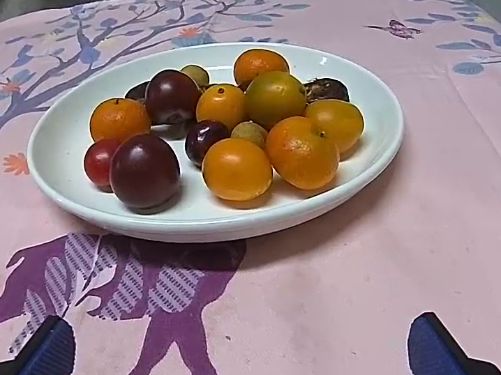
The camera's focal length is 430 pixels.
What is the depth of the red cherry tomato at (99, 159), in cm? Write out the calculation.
Actual size ~ 3.0 cm
Edge pixels: (95, 186), (103, 139)
Size in pixels = sqrt((103 - 95)**2 + (186 - 139)**2) = 48 px
Distance = focal length * actual size / size in pixels = 430 * 3.0 / 48 = 26.9 cm
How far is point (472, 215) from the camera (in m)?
0.222
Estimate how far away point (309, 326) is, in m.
0.182
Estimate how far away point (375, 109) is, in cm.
29.0
